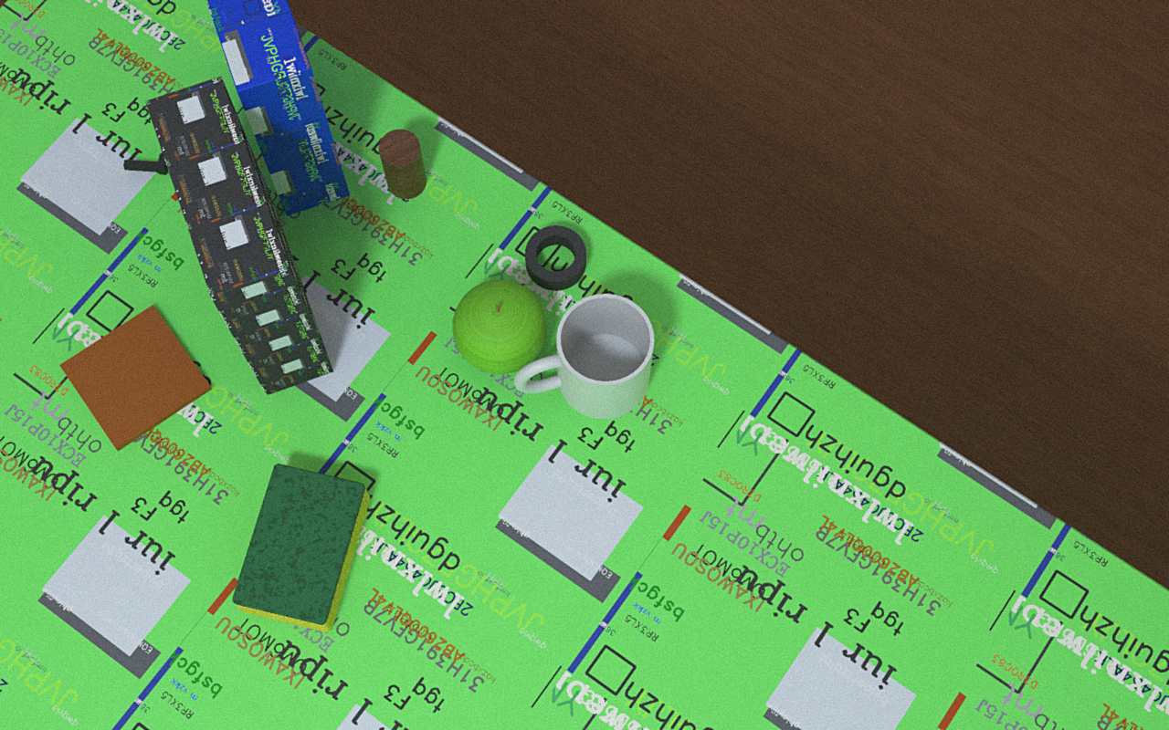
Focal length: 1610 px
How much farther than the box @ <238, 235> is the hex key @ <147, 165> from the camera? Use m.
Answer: Close to 0.24 m.
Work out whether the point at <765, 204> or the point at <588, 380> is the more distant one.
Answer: Farther: the point at <765, 204>
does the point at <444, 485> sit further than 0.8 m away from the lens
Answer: Yes
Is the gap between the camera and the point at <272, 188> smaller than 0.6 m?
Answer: No
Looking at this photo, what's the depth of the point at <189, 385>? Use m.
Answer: Its depth is about 1.28 m.
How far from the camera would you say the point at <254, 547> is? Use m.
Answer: Around 1.20 m.
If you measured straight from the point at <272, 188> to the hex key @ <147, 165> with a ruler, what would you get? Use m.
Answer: Around 0.11 m.
